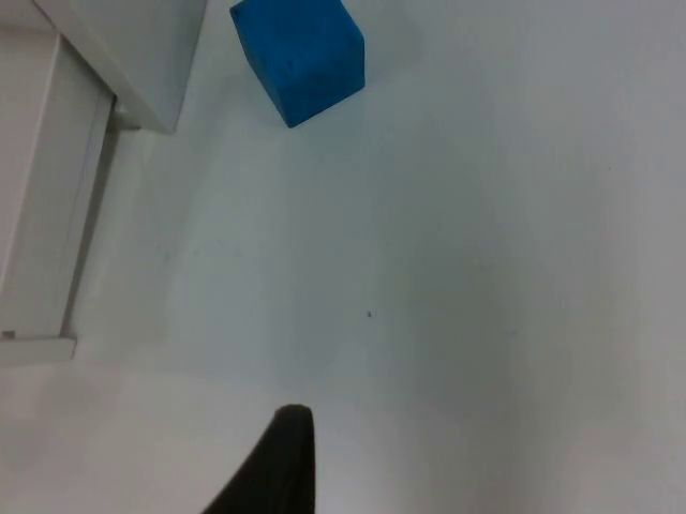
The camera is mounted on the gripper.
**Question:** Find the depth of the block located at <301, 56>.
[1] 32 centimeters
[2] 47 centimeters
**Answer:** 1

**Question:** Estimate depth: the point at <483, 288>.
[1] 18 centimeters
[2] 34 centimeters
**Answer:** 2

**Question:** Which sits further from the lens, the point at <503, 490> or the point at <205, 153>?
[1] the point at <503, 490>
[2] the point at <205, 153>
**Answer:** 2

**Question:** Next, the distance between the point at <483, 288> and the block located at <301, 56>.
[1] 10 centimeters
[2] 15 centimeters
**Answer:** 2

